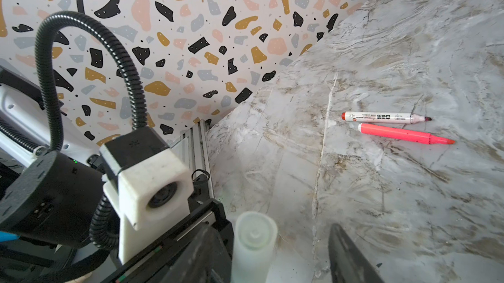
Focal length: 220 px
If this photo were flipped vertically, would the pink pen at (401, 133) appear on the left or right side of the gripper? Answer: right
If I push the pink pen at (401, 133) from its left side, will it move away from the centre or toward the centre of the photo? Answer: away from the centre
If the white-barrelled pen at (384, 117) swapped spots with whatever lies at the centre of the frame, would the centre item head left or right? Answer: right
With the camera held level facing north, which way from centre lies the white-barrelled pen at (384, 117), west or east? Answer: east
